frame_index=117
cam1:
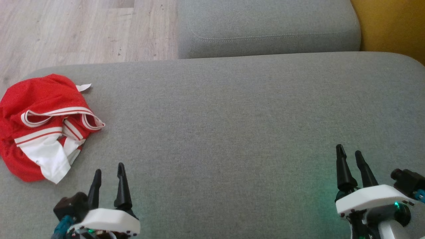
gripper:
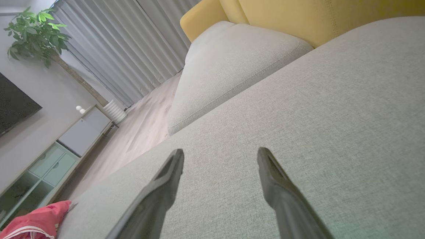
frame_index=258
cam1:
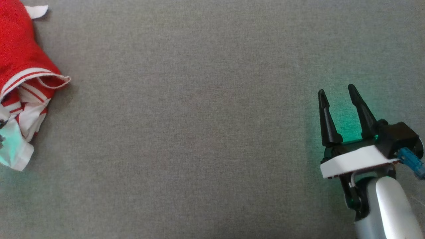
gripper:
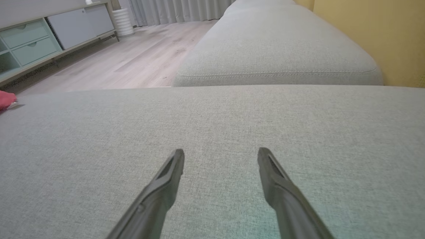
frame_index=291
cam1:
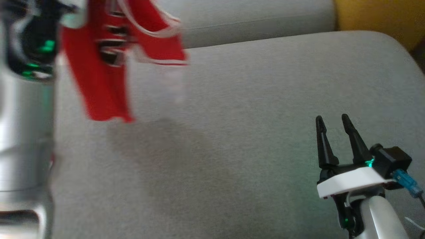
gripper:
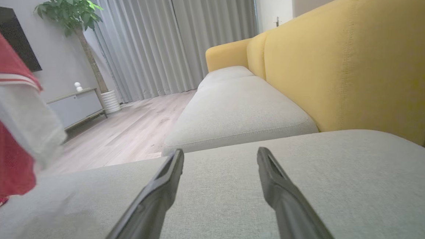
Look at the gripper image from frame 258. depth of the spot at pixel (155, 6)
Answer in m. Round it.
Around 3.4 m.
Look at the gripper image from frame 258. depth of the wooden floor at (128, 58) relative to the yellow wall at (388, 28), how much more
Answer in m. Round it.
Roughly 1.5 m farther from the camera.
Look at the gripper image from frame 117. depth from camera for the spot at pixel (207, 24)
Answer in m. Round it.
About 2.6 m from the camera.
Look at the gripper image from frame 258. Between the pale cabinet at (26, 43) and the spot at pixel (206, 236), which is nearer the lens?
The spot at pixel (206, 236) sits closer.
